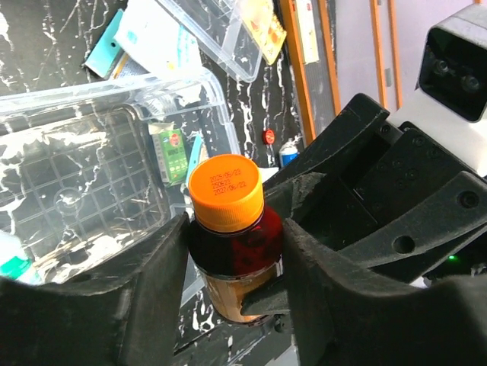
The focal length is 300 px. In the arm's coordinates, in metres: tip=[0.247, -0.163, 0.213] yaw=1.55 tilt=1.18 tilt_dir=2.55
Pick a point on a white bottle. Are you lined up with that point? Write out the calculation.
White bottle: at (16, 264)
Going straight down, the gripper lands at: (65, 207)
Error right in the image: about -0.049 m
Error up in the image: about -0.036 m
Image right, in the arm's axes = (cos(yaw), sin(yaw)) = (cos(1.55), sin(1.55)) = (0.021, 1.000)
Image up, in the arm's axes = (-sin(yaw), cos(yaw)) = (-1.000, 0.021)
Move = error right * image right + error up * image up = -0.049 * (0.021, 1.000) + (-0.036) * (-1.000, 0.021) = (0.035, -0.050) m
Goal = tip + move = (0.247, -0.163) + (0.035, -0.050) = (0.282, -0.213) m
Distance to move = sqrt(0.035^2 + (-0.050)^2) = 0.061 m
Lined up (within 0.02 m)? 0.061 >= 0.02, so no
